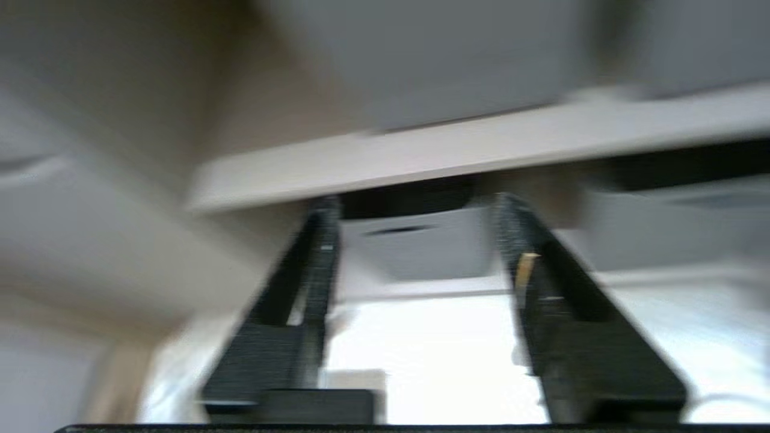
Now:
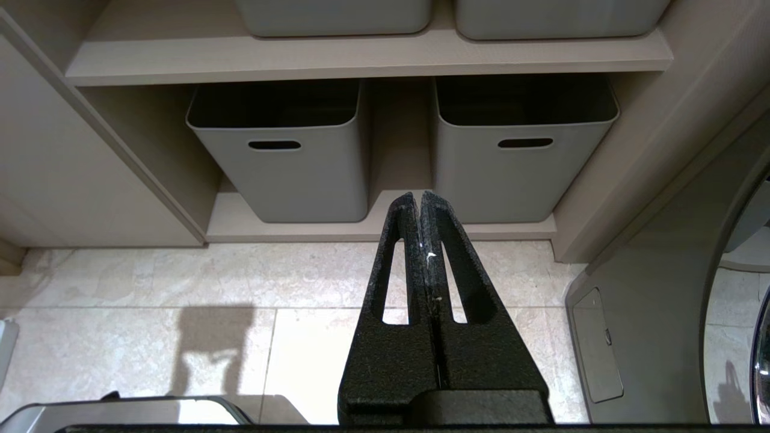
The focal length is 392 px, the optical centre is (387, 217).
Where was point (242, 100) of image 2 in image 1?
hidden
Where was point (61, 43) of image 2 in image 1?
[180, 180]
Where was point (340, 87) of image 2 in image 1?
hidden
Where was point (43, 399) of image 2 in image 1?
out of view
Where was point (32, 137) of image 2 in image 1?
[168, 259]
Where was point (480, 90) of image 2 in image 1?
hidden
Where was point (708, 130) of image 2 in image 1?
out of view
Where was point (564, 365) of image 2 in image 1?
out of view
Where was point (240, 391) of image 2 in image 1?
out of view
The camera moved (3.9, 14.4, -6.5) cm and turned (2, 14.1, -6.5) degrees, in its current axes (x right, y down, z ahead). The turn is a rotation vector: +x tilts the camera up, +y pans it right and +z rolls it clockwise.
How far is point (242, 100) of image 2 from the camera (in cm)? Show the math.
In image 1: hidden, so can't triangulate
Estimated depth ~ 72.4 cm
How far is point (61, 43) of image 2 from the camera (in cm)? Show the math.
In image 1: (180, 180)
Lens distortion: small
Corrected for the turn = (180, 180) rotated by (-2, -14.1, 6.5) degrees = (43, 155)
Shift in y = 155 - 43 = 112 px
Pixels from centre = 155 - 217 = -62 px
Depth = (focal length * move down - pixels from centre * move ahead) / shift = (392 * 14.4 - (-62) * (-6.5)) / 112 = (5644.8 - 403) / 112 = 5241.8 / 112 = 46.8 cm
